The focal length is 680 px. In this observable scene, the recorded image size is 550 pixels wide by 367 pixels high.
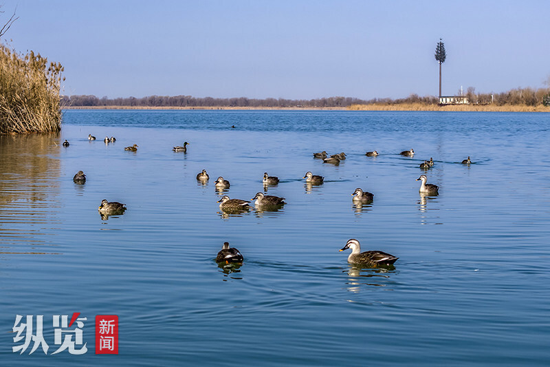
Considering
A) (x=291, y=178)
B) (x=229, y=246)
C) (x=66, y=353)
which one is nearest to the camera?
(x=66, y=353)

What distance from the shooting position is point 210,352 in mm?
8828

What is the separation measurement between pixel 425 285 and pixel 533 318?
7.47ft

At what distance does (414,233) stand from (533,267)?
423 centimetres

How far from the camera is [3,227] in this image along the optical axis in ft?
57.4

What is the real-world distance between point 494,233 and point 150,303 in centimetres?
985

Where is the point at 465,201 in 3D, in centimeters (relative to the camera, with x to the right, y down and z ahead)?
(665, 62, 2377)

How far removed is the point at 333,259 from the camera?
1409 centimetres

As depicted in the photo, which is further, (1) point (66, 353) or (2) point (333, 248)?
(2) point (333, 248)

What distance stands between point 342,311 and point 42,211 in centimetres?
1254

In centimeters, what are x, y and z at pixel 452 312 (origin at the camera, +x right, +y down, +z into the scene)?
(273, 198, 1048)

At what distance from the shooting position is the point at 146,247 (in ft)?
49.8

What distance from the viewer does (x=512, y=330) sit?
31.7 feet

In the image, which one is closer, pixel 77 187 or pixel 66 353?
pixel 66 353

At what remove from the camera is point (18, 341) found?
906 centimetres

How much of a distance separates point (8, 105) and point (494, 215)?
4116cm

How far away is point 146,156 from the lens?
43.5m

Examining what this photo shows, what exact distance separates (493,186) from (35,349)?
2318cm

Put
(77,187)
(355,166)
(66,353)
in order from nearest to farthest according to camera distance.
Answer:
(66,353), (77,187), (355,166)

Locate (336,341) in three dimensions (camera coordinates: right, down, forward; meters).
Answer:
(0.84, 2.15, 9.27)

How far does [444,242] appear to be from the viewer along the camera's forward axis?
1609cm

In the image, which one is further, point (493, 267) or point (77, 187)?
point (77, 187)

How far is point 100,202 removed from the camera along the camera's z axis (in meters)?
22.6
